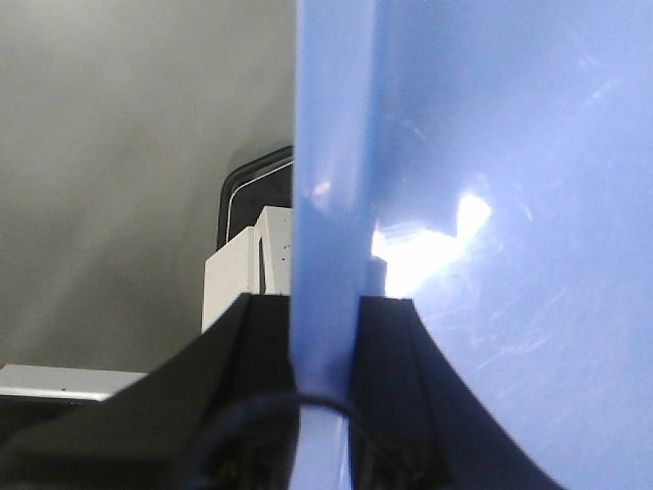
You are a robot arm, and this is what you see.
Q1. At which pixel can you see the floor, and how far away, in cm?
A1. (122, 152), 98.0 cm

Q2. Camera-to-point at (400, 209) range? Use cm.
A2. about 15.5 cm

